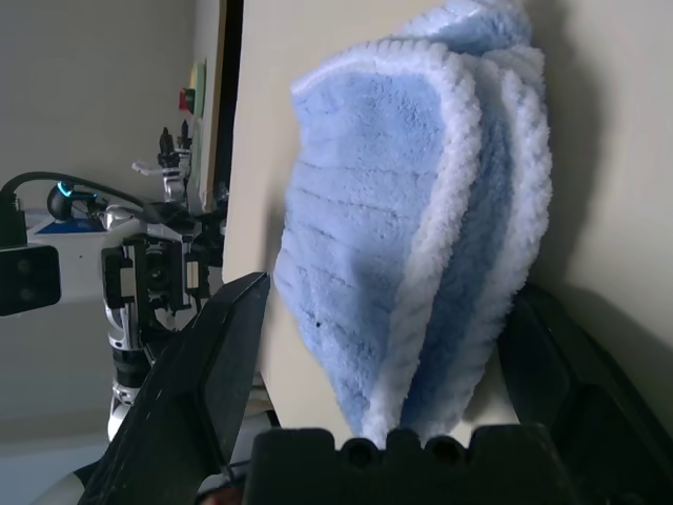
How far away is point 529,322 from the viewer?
0.10 meters

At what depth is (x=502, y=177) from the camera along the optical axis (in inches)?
4.13

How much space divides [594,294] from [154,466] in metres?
0.10

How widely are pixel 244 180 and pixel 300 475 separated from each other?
48.4cm

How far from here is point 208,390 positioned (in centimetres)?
7.8

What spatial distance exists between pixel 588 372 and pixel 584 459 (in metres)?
0.02

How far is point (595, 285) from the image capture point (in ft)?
0.34

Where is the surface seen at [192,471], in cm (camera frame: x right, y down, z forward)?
(-2.7, 4.3, 8.0)

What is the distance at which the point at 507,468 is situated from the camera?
6.1 cm

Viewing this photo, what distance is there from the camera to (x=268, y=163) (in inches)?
16.22

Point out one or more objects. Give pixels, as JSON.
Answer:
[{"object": "towel", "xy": [390, 233]}]

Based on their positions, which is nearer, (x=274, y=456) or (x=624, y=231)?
(x=274, y=456)

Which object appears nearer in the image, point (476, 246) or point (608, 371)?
point (608, 371)

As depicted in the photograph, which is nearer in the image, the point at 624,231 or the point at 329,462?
the point at 329,462

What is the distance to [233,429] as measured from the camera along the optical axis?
0.09 m

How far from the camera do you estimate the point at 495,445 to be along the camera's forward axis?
64 millimetres

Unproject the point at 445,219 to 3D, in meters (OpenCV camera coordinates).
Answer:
(0.029, -0.009, 0.105)

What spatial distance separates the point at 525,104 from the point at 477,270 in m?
0.04
